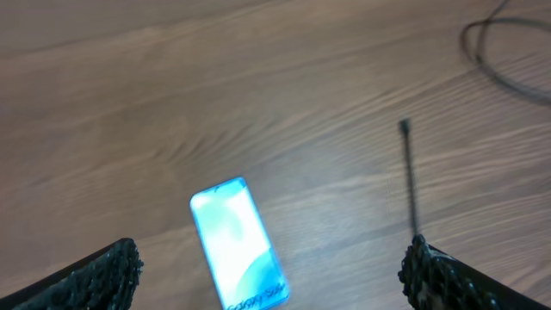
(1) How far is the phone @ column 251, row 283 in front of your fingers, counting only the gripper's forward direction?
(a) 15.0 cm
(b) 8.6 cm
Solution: (a) 15.0 cm
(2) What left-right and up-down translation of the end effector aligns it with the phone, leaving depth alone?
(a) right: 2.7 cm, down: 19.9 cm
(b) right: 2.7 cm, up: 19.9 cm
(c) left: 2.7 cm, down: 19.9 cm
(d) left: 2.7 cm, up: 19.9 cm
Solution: (c) left: 2.7 cm, down: 19.9 cm
